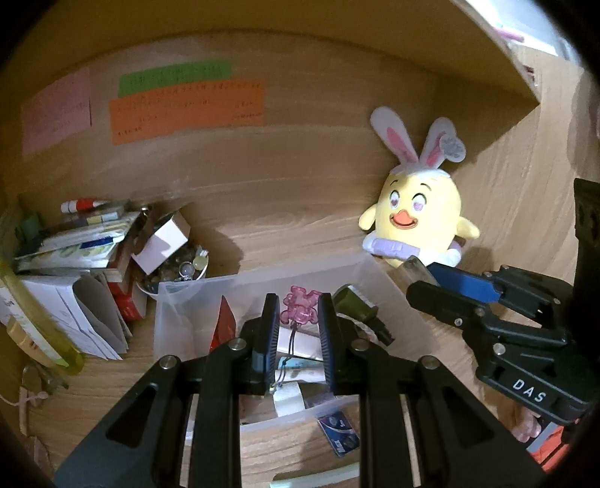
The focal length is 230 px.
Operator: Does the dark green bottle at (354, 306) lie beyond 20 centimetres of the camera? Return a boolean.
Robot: true
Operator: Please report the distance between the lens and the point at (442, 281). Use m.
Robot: 0.137 metres
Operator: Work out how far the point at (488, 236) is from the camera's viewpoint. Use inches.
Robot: 11.4 inches
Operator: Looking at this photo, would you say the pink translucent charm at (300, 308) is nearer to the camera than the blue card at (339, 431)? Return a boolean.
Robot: true
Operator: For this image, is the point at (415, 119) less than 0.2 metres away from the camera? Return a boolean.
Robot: false
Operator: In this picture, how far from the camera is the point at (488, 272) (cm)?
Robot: 12.0 centimetres
